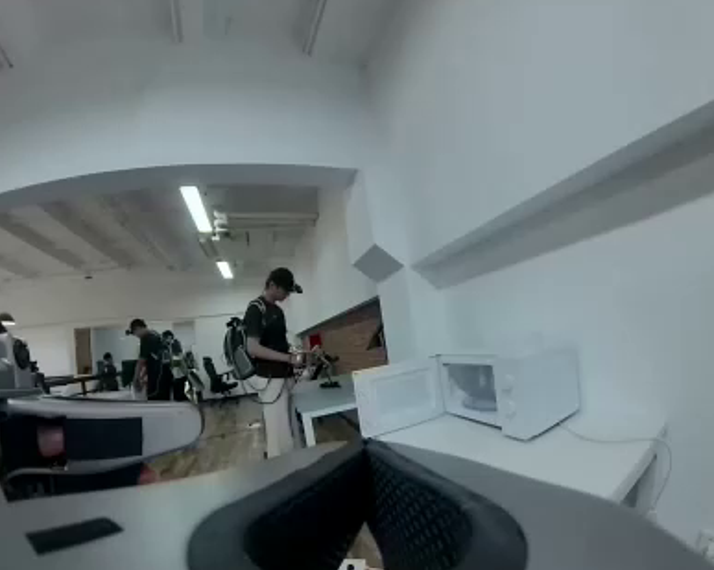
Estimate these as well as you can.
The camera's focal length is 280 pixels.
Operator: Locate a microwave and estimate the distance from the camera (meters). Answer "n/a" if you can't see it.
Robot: (x=515, y=390), 0.683 m
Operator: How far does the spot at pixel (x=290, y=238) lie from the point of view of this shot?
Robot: I'd estimate 4.750 m.
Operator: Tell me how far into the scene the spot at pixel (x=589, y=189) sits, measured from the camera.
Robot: It's roughly 0.716 m from the lens.
